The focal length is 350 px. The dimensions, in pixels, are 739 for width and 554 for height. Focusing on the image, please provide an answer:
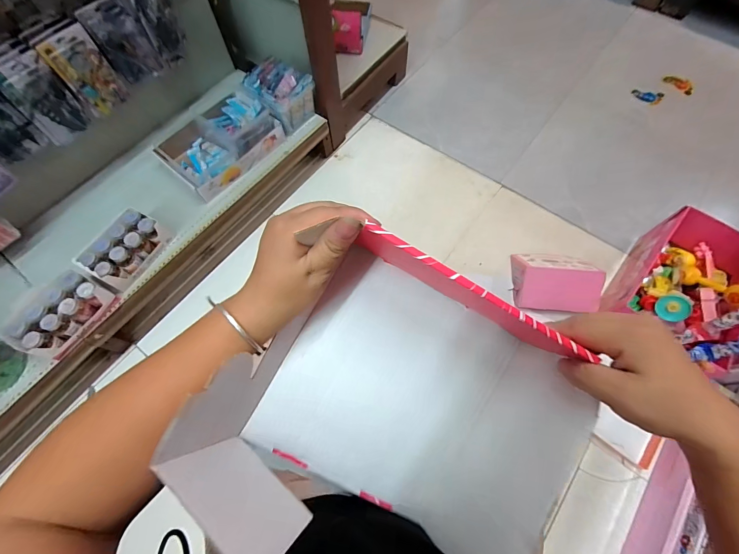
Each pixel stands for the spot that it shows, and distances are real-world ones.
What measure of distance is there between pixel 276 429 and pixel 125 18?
40.98 inches

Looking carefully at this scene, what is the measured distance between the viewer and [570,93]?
1.48 metres

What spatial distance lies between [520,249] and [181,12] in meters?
1.25

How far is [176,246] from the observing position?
996mm

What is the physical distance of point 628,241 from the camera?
1193mm

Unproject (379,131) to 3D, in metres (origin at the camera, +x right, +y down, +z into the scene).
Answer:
(0.038, -0.580, 1.379)

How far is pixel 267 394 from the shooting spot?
0.30 meters

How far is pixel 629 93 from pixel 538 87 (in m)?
0.39

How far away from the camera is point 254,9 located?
3.581 feet

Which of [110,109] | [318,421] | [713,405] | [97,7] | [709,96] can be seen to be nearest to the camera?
[713,405]

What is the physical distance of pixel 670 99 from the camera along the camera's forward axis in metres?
1.44

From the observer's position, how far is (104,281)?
878mm

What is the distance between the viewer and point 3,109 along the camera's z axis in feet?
2.56

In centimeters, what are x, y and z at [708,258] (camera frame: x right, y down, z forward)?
(98.9, -5.4, 100.6)

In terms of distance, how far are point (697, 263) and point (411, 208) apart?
0.86m

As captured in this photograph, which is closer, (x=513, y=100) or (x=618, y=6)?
(x=513, y=100)

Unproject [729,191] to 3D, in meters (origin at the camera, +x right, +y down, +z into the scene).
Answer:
(1.244, -0.295, 1.193)

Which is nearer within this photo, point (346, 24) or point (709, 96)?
point (346, 24)

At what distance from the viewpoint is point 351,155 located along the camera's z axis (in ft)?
4.44

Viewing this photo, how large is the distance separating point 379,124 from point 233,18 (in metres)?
0.62

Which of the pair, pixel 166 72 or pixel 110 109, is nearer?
pixel 110 109

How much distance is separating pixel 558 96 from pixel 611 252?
30.43 inches

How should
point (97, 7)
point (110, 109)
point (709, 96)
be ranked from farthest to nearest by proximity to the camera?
point (709, 96) > point (110, 109) > point (97, 7)
